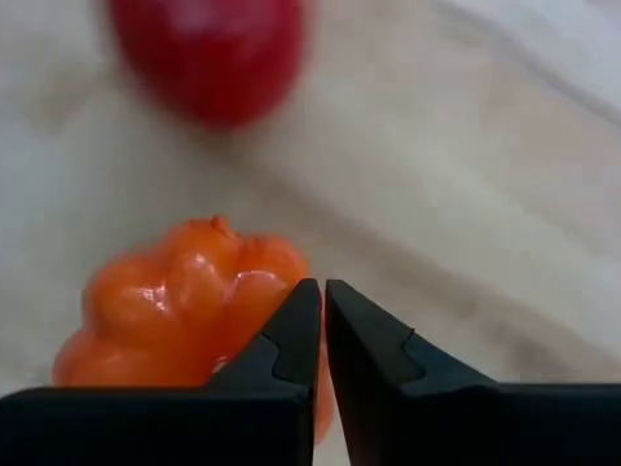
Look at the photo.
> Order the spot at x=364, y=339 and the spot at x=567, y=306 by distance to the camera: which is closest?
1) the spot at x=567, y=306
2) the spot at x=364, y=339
2
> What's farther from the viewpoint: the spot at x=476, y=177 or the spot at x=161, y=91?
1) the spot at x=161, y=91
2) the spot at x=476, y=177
2
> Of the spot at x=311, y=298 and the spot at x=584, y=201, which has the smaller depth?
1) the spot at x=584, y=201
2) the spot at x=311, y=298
2
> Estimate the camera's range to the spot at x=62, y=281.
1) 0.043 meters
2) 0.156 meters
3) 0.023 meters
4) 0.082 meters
2
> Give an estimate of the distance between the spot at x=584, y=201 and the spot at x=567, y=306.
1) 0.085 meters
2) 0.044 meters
2
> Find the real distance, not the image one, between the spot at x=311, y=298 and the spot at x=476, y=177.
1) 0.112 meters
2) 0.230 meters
1
